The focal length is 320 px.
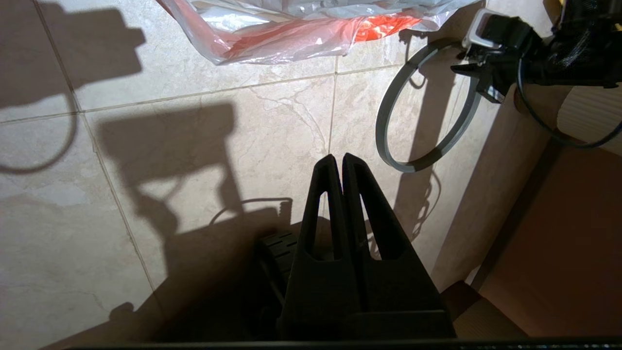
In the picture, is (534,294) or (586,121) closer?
(586,121)

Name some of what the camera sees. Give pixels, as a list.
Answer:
- hoop [388, 155]

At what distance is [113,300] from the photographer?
461mm

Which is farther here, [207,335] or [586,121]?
[586,121]

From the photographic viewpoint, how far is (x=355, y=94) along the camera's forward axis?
0.484 m

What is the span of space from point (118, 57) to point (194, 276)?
0.344 meters

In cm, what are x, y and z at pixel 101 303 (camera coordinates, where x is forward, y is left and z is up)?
(45.3, 29.9, -17.8)

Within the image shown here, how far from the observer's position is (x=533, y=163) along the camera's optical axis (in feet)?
3.262

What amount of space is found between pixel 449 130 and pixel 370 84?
27.2 cm

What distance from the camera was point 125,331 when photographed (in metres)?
0.502

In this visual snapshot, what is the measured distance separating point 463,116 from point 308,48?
620 millimetres

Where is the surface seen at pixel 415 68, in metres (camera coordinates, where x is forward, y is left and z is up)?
(0.508, -0.171, 0.178)

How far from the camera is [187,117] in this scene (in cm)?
37.7

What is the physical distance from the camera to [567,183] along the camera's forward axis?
95.8cm

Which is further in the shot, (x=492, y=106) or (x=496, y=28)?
(x=492, y=106)

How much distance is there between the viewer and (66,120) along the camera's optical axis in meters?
0.319

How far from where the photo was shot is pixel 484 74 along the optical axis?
426 mm

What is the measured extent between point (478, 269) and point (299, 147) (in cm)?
113.8
